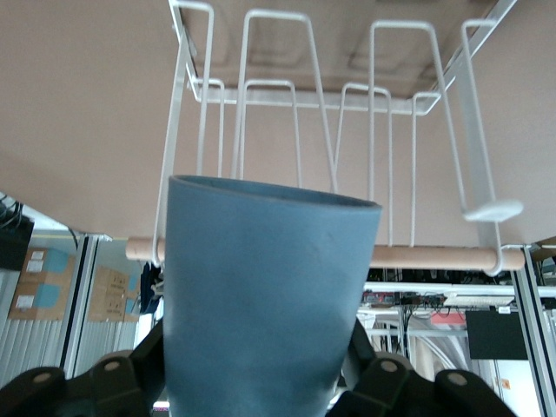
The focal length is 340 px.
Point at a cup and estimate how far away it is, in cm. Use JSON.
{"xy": [270, 294], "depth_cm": 9.8}
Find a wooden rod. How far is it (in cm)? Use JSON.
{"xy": [433, 257], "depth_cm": 20.9}
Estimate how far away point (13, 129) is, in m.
0.398
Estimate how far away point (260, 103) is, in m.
0.336
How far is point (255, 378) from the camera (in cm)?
10.5
